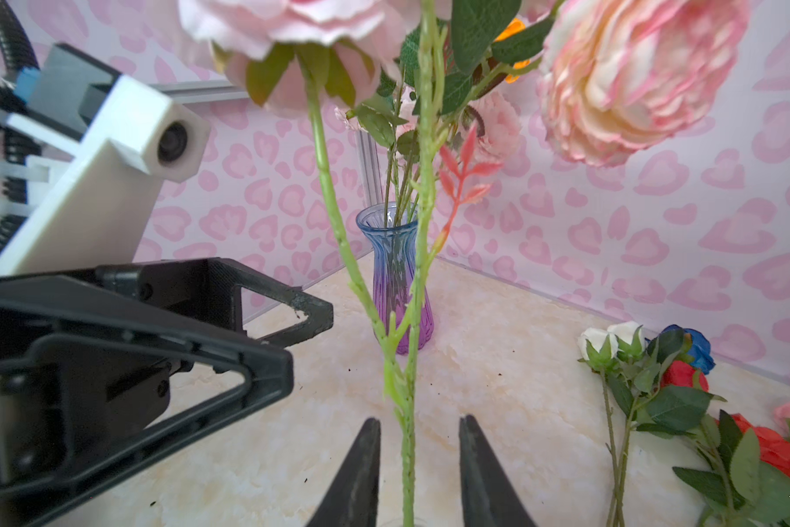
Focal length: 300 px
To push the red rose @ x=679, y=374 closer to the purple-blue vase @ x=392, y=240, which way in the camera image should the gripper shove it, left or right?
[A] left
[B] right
[A]
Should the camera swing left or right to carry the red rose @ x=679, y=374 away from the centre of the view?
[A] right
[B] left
[B]
